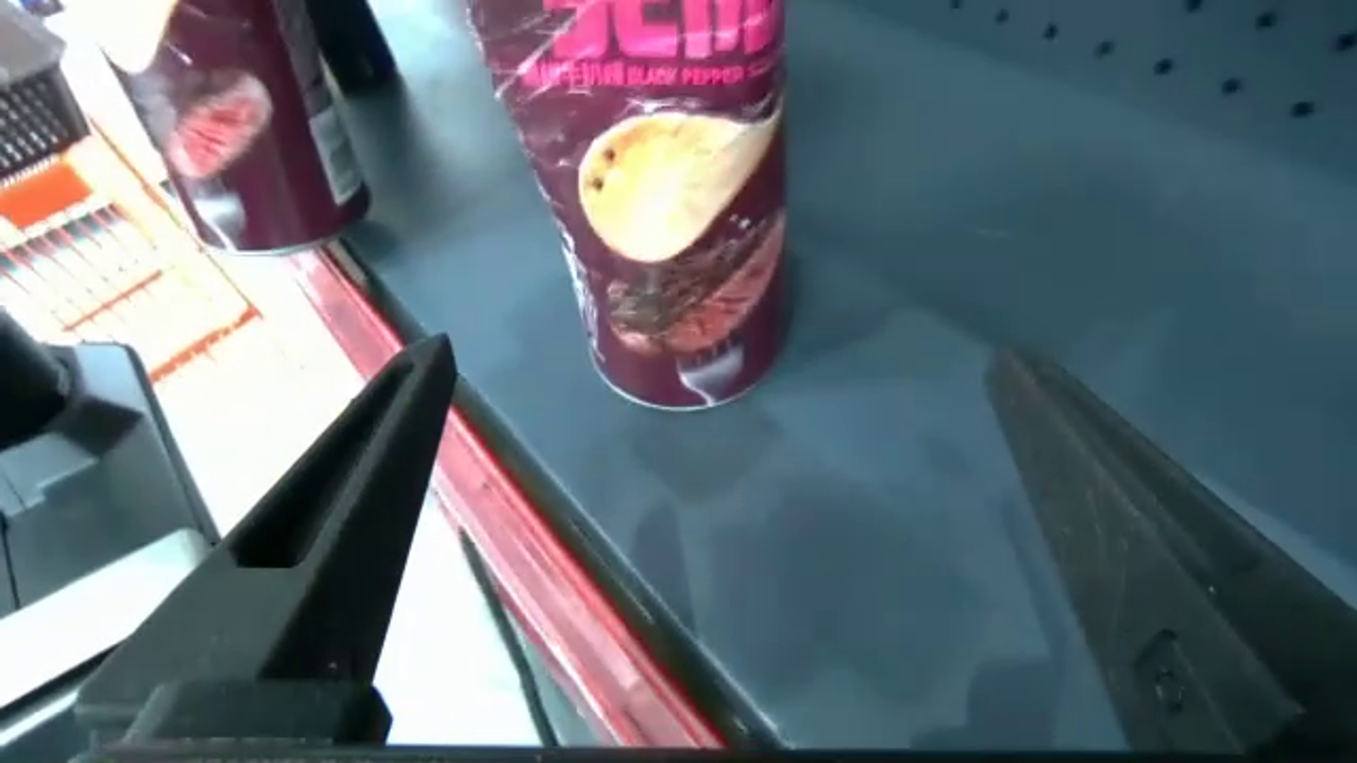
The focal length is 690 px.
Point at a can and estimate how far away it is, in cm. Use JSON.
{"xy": [215, 60], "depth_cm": 22.2}
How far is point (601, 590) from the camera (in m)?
0.20
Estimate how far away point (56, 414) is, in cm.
41.5
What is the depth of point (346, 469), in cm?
9.2
